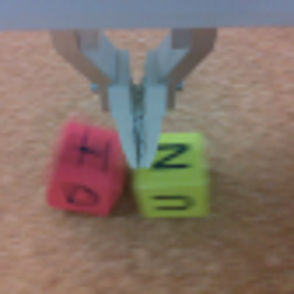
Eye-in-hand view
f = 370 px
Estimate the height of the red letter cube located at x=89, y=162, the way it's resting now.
0.043m
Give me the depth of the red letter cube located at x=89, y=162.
0.190m
